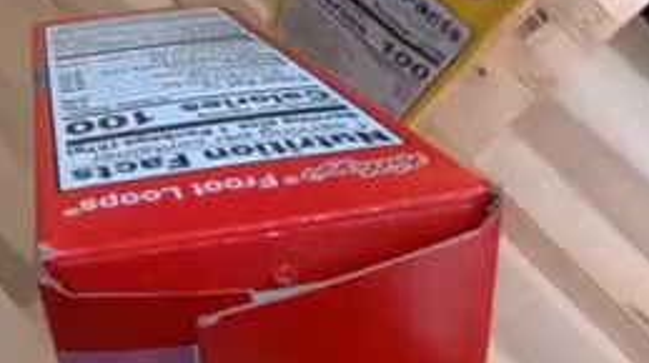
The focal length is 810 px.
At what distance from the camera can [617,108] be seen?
44.8 cm

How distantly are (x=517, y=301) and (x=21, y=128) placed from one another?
271 millimetres

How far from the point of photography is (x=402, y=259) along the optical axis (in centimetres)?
7.0

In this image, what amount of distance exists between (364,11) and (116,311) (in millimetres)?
103

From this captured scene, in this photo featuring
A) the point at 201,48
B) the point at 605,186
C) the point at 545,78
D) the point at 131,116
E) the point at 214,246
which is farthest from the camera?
the point at 605,186

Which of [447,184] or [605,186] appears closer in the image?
[447,184]

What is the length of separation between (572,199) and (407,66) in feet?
0.955

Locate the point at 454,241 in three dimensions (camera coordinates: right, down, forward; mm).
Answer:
(11, 5, 71)

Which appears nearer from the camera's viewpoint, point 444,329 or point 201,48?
point 444,329

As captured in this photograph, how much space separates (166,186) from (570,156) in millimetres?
387

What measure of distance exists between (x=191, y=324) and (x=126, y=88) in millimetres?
48

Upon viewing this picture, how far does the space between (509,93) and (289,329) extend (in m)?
0.197

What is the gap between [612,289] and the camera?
423mm

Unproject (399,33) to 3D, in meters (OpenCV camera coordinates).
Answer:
(0.013, -0.027, 0.156)

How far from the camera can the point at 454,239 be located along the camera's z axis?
2.81 inches

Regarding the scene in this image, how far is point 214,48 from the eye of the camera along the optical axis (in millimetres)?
123

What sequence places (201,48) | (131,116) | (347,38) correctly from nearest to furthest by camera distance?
1. (131,116)
2. (201,48)
3. (347,38)

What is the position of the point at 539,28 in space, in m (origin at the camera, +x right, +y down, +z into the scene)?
(0.062, -0.044, 0.259)

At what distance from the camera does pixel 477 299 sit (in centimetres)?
7.4

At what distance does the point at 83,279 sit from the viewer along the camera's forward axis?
6.4 centimetres

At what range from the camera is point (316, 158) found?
0.263 feet

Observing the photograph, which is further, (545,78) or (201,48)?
(545,78)

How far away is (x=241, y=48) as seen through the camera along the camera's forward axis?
0.398 ft
